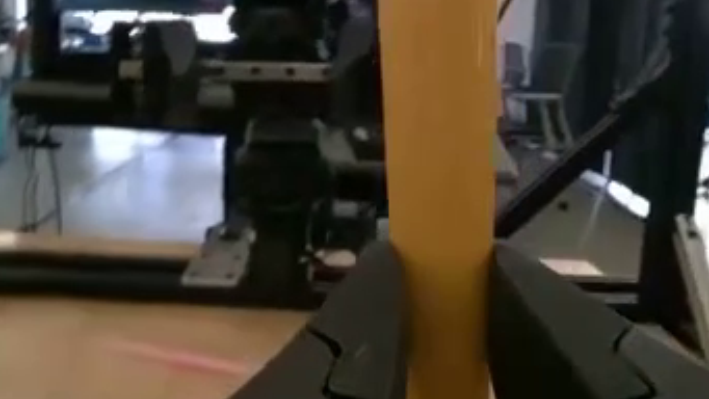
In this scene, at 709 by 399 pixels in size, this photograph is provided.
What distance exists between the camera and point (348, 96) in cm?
37.4

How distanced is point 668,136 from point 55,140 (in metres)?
0.918

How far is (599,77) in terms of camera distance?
3.861 m

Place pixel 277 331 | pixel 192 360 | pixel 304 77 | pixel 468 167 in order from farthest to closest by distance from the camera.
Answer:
pixel 277 331 > pixel 192 360 > pixel 304 77 > pixel 468 167

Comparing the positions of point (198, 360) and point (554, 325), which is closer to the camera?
point (554, 325)

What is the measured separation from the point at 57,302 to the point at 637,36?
3.779m

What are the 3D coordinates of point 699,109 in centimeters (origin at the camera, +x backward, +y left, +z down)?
(-57.1, -30.1, -7.9)

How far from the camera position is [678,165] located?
1.927 feet

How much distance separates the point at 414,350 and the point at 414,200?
2.2cm

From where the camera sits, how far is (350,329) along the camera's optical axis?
7.6 centimetres

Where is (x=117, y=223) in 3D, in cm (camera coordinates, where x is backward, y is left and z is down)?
(-300.6, 103.9, 10.2)

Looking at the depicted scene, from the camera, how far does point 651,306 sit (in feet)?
2.039

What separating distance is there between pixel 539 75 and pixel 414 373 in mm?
4394

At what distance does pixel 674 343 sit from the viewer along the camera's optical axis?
0.582 metres

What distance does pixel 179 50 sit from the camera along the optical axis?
371 millimetres

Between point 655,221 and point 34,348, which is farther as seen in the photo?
point 655,221

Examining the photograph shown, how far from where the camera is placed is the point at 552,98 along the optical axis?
3.984m

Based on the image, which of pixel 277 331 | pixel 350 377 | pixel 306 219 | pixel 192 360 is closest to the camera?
pixel 350 377

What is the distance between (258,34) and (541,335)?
345mm

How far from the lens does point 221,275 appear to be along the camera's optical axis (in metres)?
0.626

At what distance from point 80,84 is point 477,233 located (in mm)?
1021

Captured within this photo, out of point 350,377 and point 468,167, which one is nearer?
point 350,377

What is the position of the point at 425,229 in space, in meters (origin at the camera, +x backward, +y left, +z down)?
(-0.096, -0.010, 0.004)
